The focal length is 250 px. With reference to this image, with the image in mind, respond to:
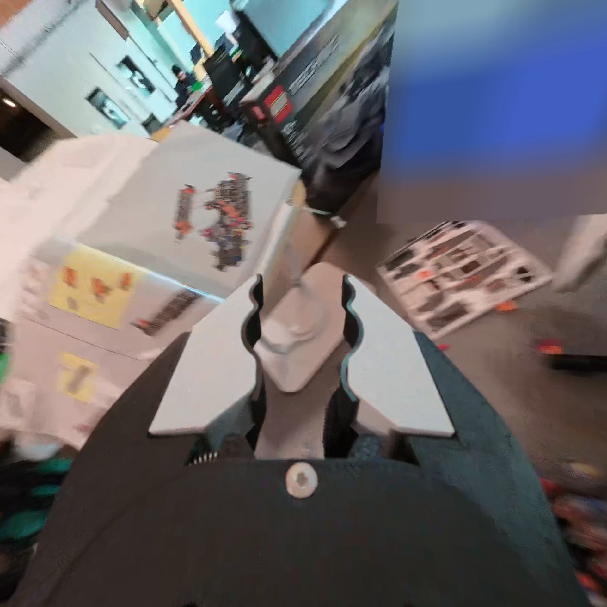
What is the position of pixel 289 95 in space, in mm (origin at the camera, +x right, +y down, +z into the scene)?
(-24, -343, 419)

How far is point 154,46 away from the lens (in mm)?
4630

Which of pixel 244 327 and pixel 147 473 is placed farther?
pixel 244 327

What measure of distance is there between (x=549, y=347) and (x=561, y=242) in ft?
0.486

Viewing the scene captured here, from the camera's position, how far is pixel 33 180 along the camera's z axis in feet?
1.171

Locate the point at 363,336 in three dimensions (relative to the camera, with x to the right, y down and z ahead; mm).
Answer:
(21, 12, 90)

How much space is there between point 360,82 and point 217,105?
13.428 feet

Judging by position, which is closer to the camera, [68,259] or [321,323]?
[68,259]

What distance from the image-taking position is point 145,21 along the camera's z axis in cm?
445.0

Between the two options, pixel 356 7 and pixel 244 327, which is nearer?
pixel 244 327

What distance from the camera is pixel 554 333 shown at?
26.9cm

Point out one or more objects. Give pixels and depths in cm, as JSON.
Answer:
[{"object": "open instruction booklet", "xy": [184, 210], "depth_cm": 32.5}]

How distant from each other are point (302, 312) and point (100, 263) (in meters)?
0.299

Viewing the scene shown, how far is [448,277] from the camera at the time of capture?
1.166 ft

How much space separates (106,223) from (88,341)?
0.144 m

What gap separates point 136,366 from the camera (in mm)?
259

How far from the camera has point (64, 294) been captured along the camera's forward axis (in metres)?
0.250

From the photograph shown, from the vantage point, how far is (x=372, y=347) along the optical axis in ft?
0.280
